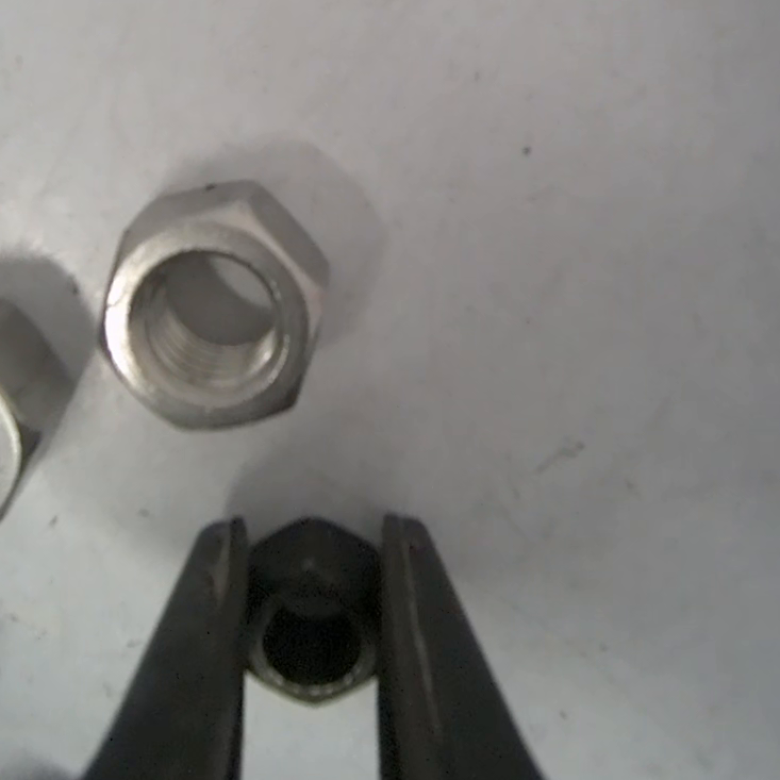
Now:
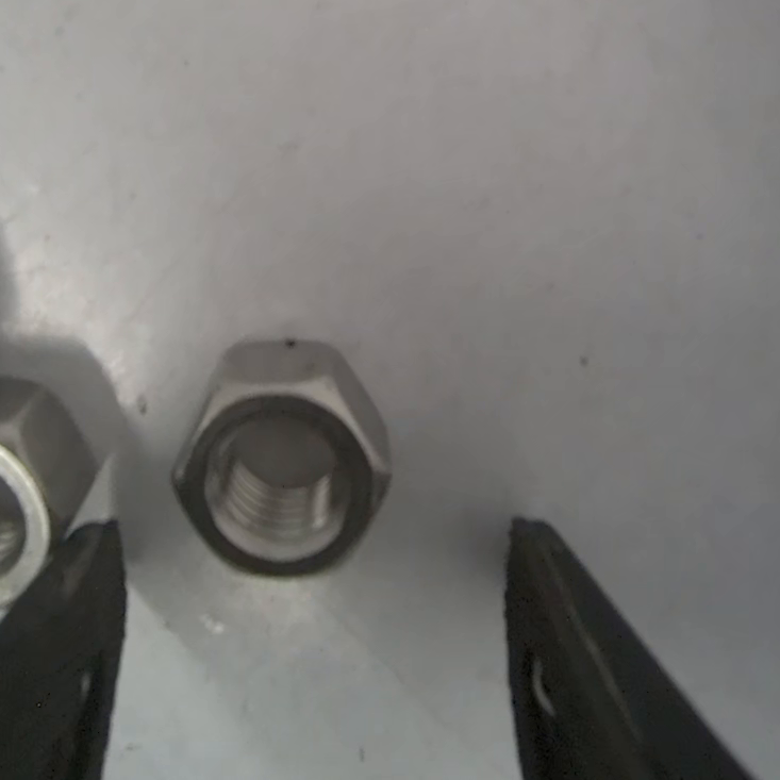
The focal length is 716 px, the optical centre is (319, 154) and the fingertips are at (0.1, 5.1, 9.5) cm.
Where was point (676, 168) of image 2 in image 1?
out of view
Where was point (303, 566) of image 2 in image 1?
[246, 412]
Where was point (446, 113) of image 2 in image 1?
out of view
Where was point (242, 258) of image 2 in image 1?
[145, 106]
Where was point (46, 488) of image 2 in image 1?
[13, 400]
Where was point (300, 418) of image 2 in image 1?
[231, 258]
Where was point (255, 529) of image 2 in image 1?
[193, 381]
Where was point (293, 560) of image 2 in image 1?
[234, 406]
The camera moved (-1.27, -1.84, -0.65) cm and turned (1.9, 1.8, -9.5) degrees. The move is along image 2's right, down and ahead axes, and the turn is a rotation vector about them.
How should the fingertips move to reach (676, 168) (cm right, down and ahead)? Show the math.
Match in image 1: out of view, so can't triangulate
Depth by eye ≈ 8.7 cm
Right of the camera = (x − centre x) × depth ÷ focal length = (676 − 319) × 8.7 ÷ 716 = 4.3 cm
Down from the camera = (y − centre y) × depth ÷ focal length = (168 − 154) × 8.7 ÷ 716 = 0.2 cm
From the fingertips = (right, down, depth) − fingertips = (4.3, 0.2, 8.7) − (0.1, 5.1, 9.5) = (4.2, -4.9, -0.8) cm
If I closed now, would that point be between the fingertips? no
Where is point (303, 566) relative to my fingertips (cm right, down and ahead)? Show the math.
Match in image 1: (246, 412)
Lens distortion: small
Corrected for the turn = (246, 412) rotated by (-1.9, -1.8, 9.5) degrees = (178, 423)
Disparity in y = 423 − 566 = -143 px
Pixels from centre = 423 − 154 = 269 px
Depth = (focal length × move down − pixels from centre × move ahead) ÷ disparity = (716 × (-1.84) − 269 × (-0.65)) ÷ (-143) = (-1317.44 − (-174.85)) ÷ (-143) = -1142.59 ÷ (-143) = 8.0 cm
Right of the camera ≈ -0.2 cm
Down from the camera ≈ 4.3 cm
From the fingertips = (right, down, depth) − fingertips = (-0.2, 4.3, 8.0) − (0.1, 5.1, 9.5) = (-0.3, -0.8, -1.5) cm
If I closed now, would that point be between the fingertips? maybe
